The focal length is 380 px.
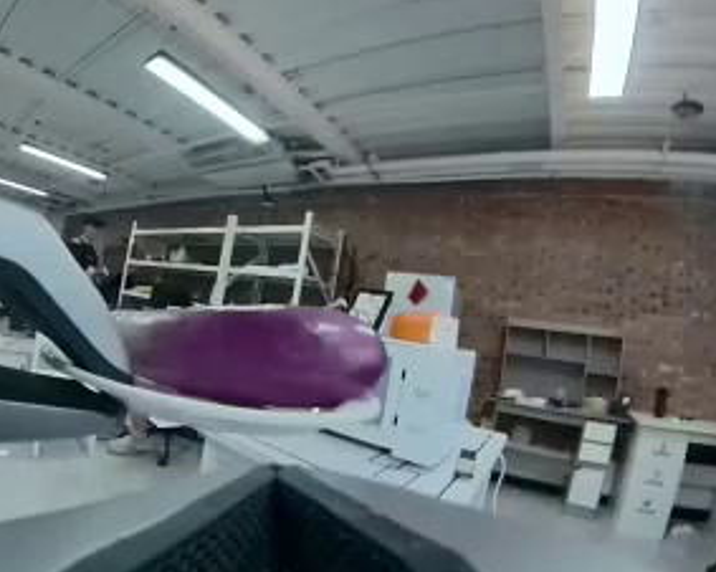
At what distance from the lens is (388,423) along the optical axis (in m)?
0.82

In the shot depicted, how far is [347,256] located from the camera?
11.747 ft

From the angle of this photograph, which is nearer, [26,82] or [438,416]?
[438,416]

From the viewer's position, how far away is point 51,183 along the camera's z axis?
3.97 m

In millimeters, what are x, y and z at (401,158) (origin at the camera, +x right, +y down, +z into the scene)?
(439, -1232, 3647)

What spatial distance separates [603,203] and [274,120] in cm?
280.9

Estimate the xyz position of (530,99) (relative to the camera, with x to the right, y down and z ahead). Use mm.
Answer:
(1273, -1309, 2557)

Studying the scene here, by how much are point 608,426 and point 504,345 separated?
0.95 metres

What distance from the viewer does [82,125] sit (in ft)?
10.47

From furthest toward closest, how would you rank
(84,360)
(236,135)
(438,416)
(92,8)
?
(236,135) → (92,8) → (438,416) → (84,360)

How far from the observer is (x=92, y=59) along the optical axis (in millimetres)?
2269

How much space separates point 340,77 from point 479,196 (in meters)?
1.52

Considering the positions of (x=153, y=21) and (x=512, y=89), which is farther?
(x=512, y=89)

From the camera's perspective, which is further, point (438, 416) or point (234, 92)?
point (234, 92)

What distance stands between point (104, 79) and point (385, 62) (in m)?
2.34

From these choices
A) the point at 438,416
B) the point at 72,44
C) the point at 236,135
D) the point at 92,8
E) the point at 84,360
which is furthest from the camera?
the point at 236,135

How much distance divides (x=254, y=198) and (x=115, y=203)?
2.07m

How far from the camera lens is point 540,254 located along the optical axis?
2.99 m

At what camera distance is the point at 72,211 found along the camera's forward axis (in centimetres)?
423.6

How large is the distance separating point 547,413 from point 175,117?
3.98m

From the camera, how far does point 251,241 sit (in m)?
3.64

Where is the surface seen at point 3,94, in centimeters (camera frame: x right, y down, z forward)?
(-342.3, -192.9, 253.5)

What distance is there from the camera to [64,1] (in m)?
1.66
